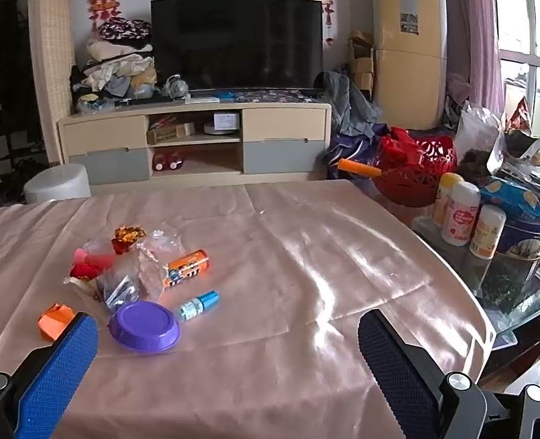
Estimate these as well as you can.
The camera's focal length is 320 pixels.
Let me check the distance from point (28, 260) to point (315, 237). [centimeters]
~46.5 centimeters
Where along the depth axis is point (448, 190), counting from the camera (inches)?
~20.6 inches
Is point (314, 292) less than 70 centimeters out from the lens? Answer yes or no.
yes
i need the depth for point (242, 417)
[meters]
~0.240 meters
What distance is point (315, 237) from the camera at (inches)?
~20.0 inches
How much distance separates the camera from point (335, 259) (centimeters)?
~45.3 centimeters
